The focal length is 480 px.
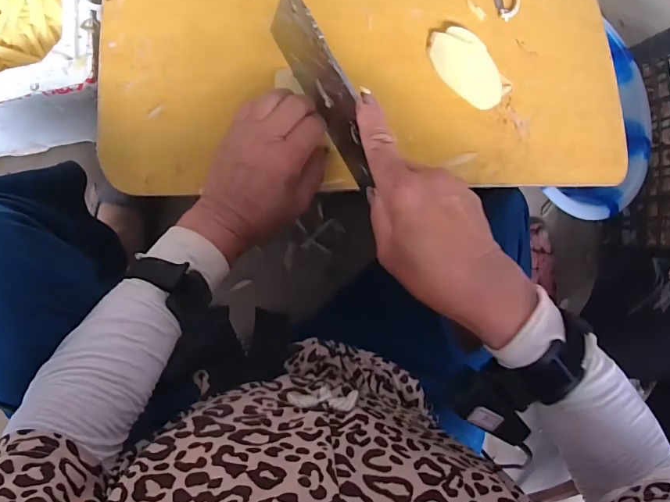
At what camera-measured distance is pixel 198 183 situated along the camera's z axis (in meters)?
0.397

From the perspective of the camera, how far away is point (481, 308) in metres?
0.272

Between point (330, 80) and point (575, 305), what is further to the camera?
point (575, 305)

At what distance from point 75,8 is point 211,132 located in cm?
18.2

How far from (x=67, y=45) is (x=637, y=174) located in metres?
0.858

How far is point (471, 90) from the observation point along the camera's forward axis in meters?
0.445

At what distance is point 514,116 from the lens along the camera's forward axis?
0.471 metres

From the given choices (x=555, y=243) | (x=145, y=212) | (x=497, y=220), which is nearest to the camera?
(x=497, y=220)

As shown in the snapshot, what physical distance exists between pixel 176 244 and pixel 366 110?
6.41 inches

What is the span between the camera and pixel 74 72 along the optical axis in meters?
0.364

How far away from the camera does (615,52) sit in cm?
72.0

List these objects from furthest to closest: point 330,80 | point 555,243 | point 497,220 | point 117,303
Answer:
point 555,243 → point 497,220 → point 330,80 → point 117,303

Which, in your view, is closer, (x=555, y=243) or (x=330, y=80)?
(x=330, y=80)

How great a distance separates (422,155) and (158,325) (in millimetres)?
286

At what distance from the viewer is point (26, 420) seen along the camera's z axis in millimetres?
214

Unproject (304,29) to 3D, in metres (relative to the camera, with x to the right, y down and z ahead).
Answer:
(-0.018, -0.162, 0.327)

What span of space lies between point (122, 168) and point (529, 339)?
0.339 m

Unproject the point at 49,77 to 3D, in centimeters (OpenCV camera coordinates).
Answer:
(-25.2, -15.8, 35.7)

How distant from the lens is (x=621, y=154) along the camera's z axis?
0.519 meters

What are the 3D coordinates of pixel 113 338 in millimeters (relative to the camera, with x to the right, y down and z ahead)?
(-134, 56, 270)

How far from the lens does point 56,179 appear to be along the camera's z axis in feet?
1.476

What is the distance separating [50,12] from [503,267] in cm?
49.3

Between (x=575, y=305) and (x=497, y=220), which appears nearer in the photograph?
(x=497, y=220)
